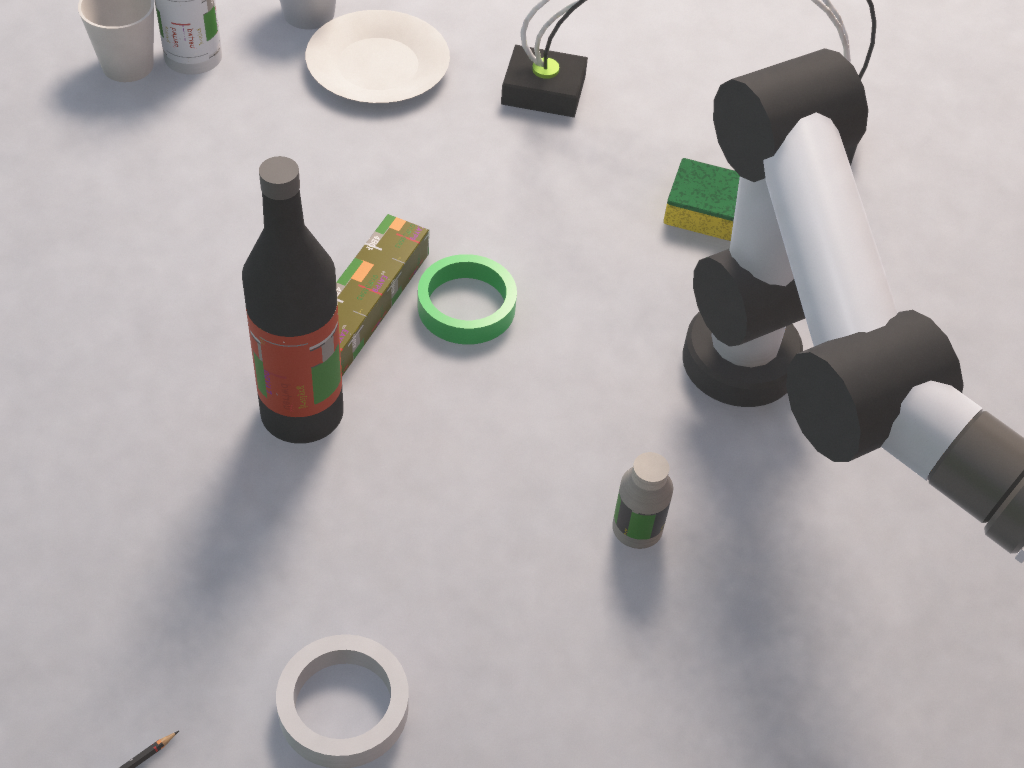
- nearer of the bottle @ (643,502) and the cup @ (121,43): the bottle
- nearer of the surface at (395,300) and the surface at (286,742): the surface at (286,742)
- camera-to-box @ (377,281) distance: 1.38 m
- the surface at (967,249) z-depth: 1.50 m
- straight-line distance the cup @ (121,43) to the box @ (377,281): 0.42 m
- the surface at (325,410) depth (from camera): 1.28 m
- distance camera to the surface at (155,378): 1.34 m
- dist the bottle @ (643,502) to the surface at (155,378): 0.47 m
